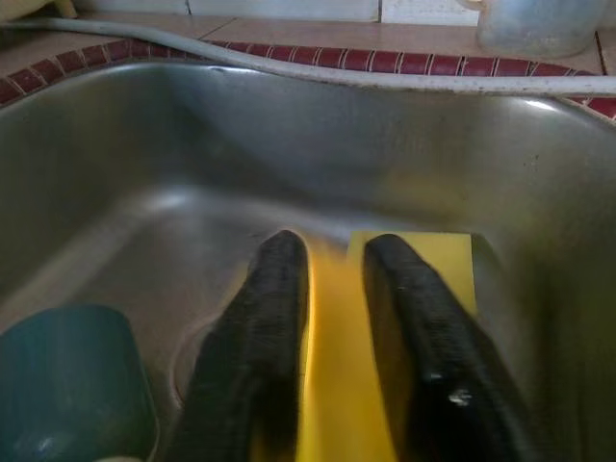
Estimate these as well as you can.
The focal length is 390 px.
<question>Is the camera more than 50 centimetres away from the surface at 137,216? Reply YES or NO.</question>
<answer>NO</answer>
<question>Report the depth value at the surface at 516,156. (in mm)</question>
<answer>233 millimetres or so.</answer>
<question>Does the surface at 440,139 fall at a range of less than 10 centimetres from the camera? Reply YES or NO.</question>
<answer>NO</answer>
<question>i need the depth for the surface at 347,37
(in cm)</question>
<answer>Around 29.0 centimetres.</answer>
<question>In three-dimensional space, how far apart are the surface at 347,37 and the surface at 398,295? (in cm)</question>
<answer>Looks like 26.8 centimetres.</answer>
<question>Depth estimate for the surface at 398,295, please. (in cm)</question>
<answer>The camera is 7.1 centimetres from the surface at 398,295.</answer>
